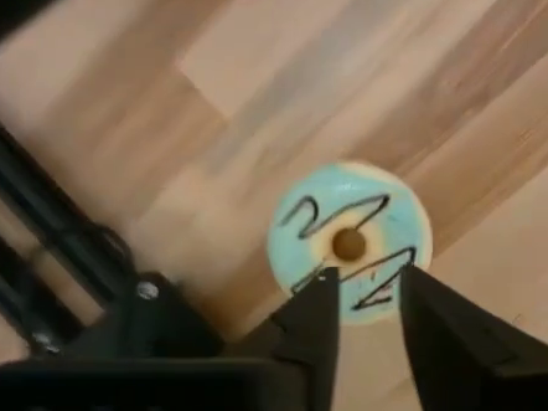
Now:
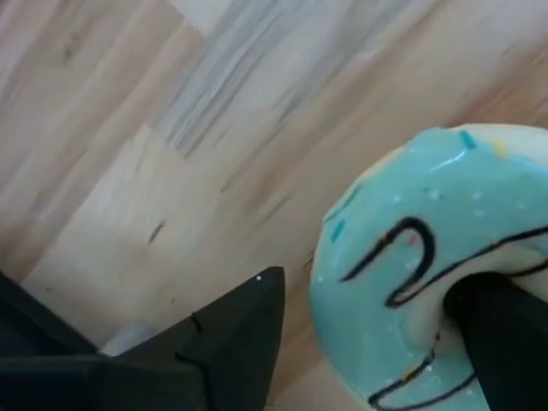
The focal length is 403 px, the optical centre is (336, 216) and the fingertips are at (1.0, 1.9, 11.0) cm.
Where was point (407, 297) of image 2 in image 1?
[307, 233]
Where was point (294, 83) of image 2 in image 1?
[268, 142]
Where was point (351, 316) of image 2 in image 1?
[283, 242]
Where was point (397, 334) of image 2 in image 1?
[304, 253]
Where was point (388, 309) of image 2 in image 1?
[299, 240]
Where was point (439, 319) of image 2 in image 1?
[329, 249]
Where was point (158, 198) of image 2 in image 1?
[197, 198]
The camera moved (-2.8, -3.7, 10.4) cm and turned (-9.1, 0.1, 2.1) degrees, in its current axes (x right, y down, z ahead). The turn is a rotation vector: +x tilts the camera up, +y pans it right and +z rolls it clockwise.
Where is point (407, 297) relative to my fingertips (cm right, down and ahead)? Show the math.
In image 1: (307, 233)
Lens distortion: small
Corrected for the turn = (307, 233) rotated by (9.1, -0.1, -2.1) degrees = (306, 170)
Disparity in y = 170 − 297 = -127 px
Pixels from centre = 170 − 216 = -46 px
Depth = (focal length × move down − pixels from centre × move ahead) / disparity = (403 × (-3.7) − (-46) × 10.4) / (-127) = (-1491.1 − (-478.4)) / (-127) = -1012.7 / (-127) = 8.0 cm
Right of the camera = (x − centre x) × depth / focal length = (407 − 336) × 8.0 / 403 = 1.4 cm
Down from the camera = (y − centre y) × depth / focal length = (297 − 216) × 8.0 / 403 = 1.6 cm
Offset = (right, down, depth) − fingertips = (1.4, 1.6, 8.0) − (1.0, 1.9, 11.0) = (0.4, -0.3, -3.0) cm
Between the fingers? maybe
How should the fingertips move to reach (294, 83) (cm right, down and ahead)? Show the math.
In image 1: (268, 142)
Lens distortion: small
Corrected for the turn = (268, 142) rotated by (9.1, -0.1, -2.1) degrees = (260, 76)
Disparity in x = 260 − 294 = -34 px
Pixels from centre = 260 − 336 = -76 px
Depth = (focal length × move right − pixels from centre × move ahead) / disparity = (403 × (-2.8) − (-76) × 10.4) / (-34) = (-1128.4 − (-790.4)) / (-34) = -338 / (-34) = 9.9 cm
Right of the camera = (x − centre x) × depth / focal length = (294 − 336) × 9.9 / 403 = -1.0 cm
Down from the camera = (y − centre y) × depth / focal length = (83 − 216) × 9.9 / 403 = -3.3 cm
Offset = (right, down, depth) − fingertips = (-1.0, -3.3, 9.9) − (1.0, 1.9, 11.0) = (-2.0, -5.2, -1.1) cm
Between the fingers? no
